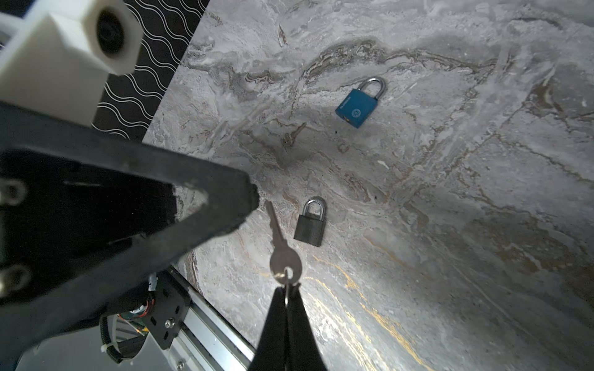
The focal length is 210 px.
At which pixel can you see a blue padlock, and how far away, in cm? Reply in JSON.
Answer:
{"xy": [356, 107], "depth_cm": 25.1}

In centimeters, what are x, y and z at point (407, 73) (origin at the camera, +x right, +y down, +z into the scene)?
(14.5, -12.0, 24.9)

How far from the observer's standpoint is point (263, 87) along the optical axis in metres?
0.354

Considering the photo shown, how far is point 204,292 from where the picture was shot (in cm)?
29.5

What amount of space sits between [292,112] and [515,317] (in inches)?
11.77

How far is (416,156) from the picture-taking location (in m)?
0.221

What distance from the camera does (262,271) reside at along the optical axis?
265 mm

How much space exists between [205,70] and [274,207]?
345 mm

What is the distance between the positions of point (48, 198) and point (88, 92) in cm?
4.6

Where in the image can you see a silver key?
[279,244]

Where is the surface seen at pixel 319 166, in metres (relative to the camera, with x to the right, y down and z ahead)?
(0.042, -0.017, 0.269)

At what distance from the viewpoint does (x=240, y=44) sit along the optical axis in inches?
16.40

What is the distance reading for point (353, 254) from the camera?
0.732 ft

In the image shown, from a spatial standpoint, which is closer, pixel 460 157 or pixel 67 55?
pixel 67 55

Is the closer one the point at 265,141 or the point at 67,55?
the point at 67,55

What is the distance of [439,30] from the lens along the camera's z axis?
0.805 feet

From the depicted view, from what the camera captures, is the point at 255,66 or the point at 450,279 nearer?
the point at 450,279

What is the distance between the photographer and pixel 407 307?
0.625 ft

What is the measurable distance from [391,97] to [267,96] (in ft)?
0.617
